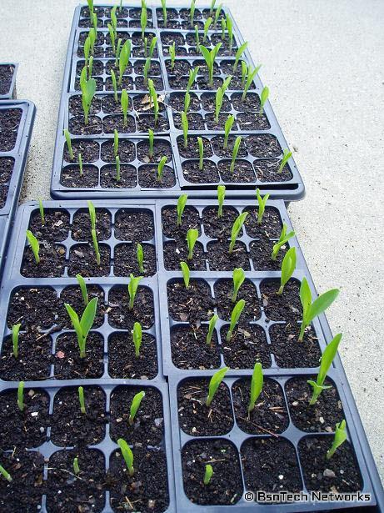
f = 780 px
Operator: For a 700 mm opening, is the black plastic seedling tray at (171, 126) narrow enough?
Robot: yes
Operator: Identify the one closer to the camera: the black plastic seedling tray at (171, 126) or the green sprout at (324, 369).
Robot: the green sprout
